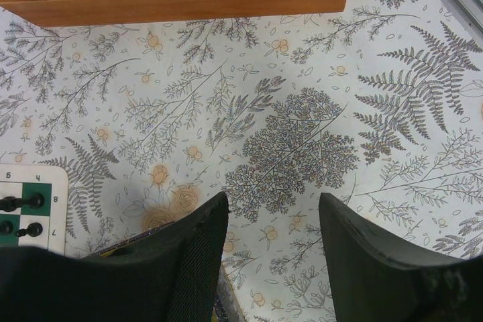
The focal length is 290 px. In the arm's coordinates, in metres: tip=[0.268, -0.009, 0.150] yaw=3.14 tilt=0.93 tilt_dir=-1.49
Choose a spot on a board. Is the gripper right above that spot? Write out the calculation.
Board: at (17, 180)
Spot straight below the gripper: (293, 189)
Offset right in the picture ~ -0.316 m
Offset up in the picture ~ 0.010 m
Picture right, in the arm's axes = (cos(yaw), sin(yaw)) = (cos(3.14), sin(3.14)) = (-1.000, 0.002)
Picture up, in the arm's axes = (-sin(yaw), cos(yaw)) = (-0.002, -1.000)
Move = offset right * picture right + offset up * picture up = -0.316 * (-1.000, 0.002) + 0.010 * (-0.002, -1.000) = (0.316, -0.011) m
Goal = tip + move = (0.268, -0.009) + (0.316, -0.011) = (0.584, -0.020) m
Length of the move = sqrt(0.316**2 + (-0.011)**2) = 0.316 m
Lined up (within 0.02 m)? 0.316 >= 0.02, so no
